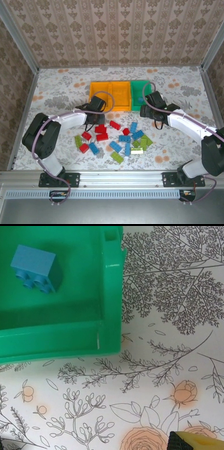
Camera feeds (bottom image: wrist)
offset from gripper axis to the green rectangular plastic bin at (41, 345)	1.2 in to the left, then 0.5 in up
the single blue brick at (34, 266) horizontal offset from tool tip	1.4 in to the left
tool tip to the green rectangular plastic bin at (41, 345) along axis	3.0 in
